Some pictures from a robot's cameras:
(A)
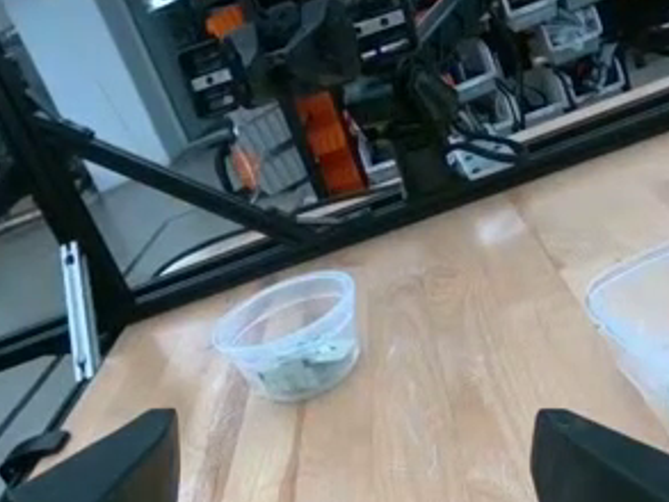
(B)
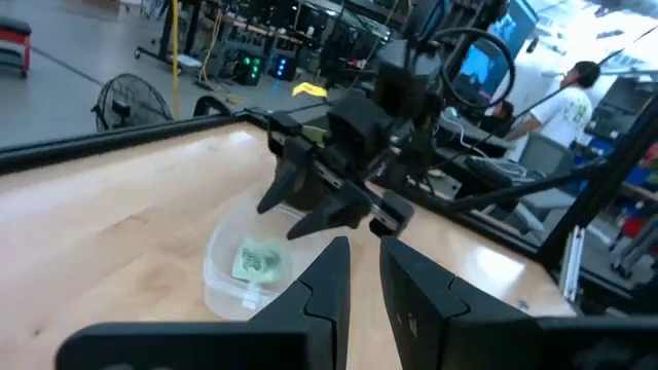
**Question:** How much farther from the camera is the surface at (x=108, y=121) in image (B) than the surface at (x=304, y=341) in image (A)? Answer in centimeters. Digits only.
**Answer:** 120.0

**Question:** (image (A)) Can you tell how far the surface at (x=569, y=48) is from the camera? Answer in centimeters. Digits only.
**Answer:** 211.0

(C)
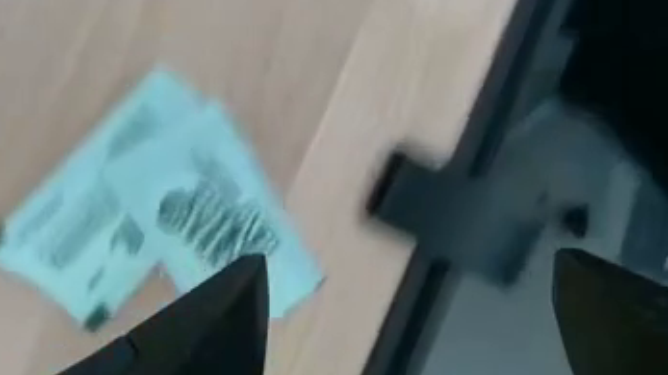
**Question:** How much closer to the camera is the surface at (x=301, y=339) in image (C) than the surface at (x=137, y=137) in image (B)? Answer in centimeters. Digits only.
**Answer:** 27.8

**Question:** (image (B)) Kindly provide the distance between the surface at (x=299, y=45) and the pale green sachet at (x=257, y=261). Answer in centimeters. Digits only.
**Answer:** 480.9

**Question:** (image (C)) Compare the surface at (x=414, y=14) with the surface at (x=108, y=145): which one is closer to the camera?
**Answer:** surface at (x=108, y=145)

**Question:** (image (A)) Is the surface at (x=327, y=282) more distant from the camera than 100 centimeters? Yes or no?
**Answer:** No.

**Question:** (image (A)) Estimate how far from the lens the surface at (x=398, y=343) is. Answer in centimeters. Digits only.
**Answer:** 51.6

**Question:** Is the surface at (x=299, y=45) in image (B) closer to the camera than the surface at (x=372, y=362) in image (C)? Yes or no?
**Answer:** No.

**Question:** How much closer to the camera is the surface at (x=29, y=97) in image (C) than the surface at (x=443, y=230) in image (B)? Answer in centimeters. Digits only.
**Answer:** 49.4

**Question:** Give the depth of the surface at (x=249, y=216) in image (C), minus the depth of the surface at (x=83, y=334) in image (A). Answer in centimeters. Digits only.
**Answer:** -51.1

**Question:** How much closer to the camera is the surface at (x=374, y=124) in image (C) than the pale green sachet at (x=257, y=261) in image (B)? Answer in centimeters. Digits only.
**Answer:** 15.4

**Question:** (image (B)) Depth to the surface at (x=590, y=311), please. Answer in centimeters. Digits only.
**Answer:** 69.0

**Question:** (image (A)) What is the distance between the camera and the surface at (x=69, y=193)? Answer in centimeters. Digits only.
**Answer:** 72.7

